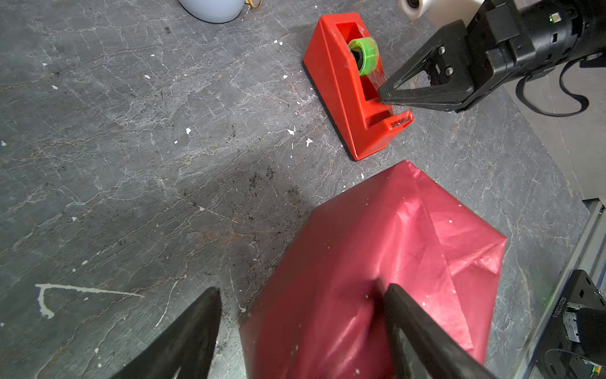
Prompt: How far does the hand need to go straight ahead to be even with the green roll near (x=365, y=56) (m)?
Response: 0.200 metres.

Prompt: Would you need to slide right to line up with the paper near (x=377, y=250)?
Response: Yes.

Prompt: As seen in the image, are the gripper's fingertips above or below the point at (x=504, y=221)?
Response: Below.

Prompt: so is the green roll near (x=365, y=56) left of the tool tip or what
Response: No.

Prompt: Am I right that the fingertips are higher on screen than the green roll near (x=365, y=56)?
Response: No.

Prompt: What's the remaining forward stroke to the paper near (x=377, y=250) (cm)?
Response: 1.1 centimetres.

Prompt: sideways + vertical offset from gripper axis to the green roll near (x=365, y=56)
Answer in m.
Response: Right 0.072 metres and up 0.097 metres.

